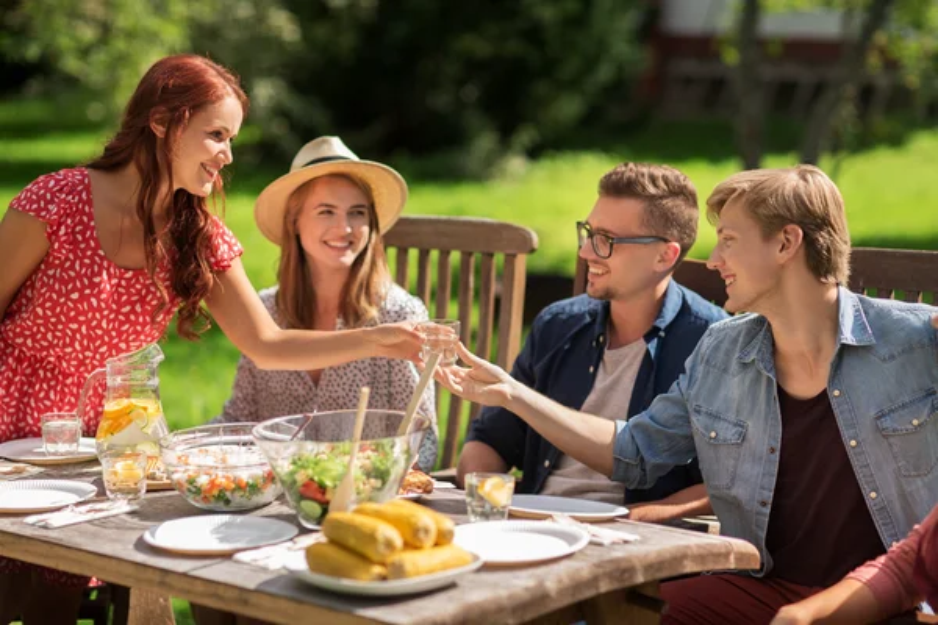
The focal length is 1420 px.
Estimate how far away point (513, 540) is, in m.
2.908
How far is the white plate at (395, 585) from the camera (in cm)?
256.4
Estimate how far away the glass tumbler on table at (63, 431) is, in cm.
368.8
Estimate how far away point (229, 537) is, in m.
2.975
